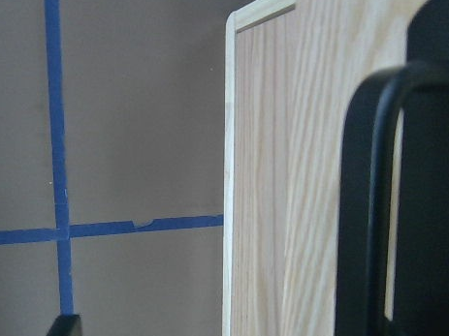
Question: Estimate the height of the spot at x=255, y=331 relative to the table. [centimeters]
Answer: 6.0

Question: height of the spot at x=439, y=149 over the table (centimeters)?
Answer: 24.6

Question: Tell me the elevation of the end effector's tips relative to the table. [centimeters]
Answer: 21.4

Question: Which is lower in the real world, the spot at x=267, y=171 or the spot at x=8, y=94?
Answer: spot at x=8, y=94

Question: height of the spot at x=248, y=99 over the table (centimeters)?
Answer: 4.2

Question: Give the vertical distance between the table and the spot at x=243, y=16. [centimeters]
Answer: 3.5

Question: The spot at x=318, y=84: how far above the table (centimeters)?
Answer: 15.7

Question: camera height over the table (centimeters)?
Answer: 34.8

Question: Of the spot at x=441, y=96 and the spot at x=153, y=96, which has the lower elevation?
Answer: spot at x=153, y=96

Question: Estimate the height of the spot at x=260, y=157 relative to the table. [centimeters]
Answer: 6.0

